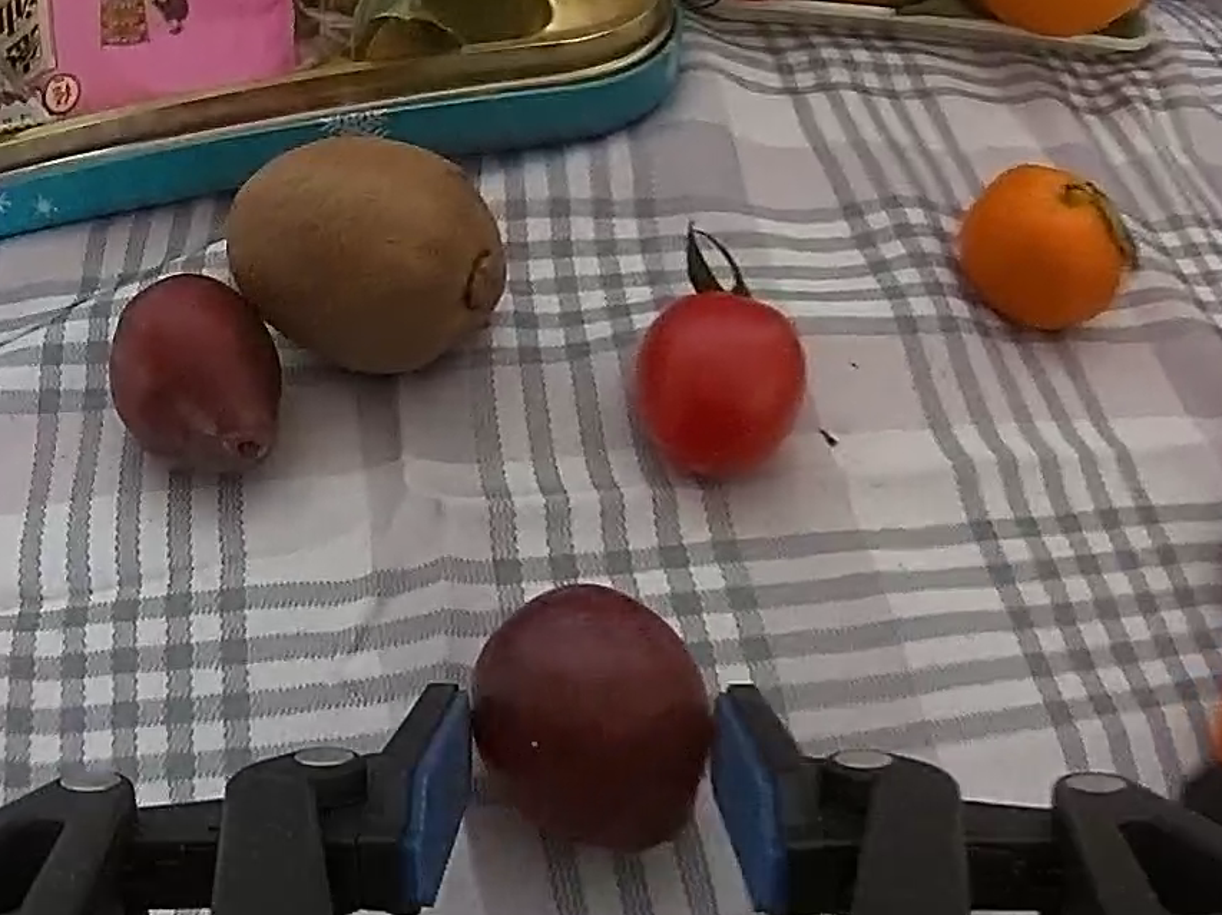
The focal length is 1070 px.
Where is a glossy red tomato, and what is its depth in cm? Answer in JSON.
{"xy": [721, 364], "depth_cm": 20.4}
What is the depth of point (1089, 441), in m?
0.229
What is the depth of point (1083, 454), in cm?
22.7
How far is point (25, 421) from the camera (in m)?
0.212
